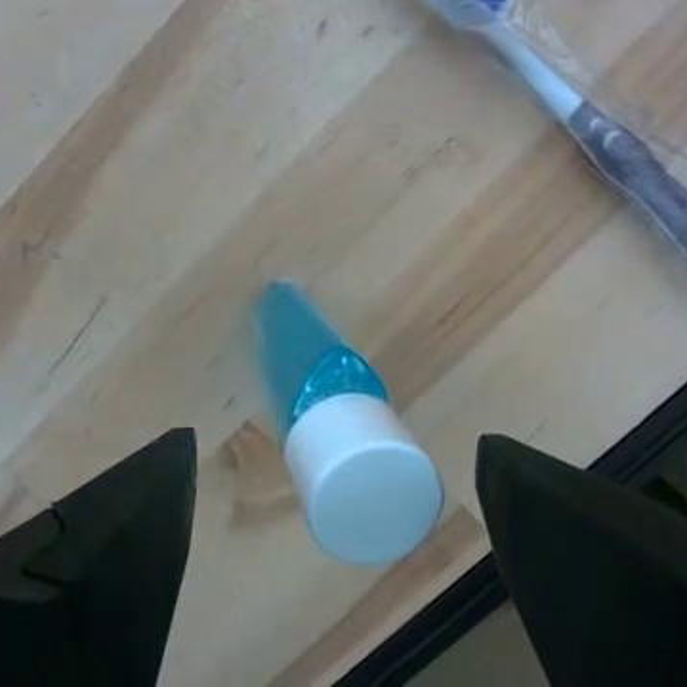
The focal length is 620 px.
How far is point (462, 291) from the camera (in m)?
0.187
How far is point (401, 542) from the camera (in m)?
0.103
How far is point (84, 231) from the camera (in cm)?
16.7
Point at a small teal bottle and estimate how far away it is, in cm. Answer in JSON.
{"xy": [367, 479], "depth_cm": 9.8}
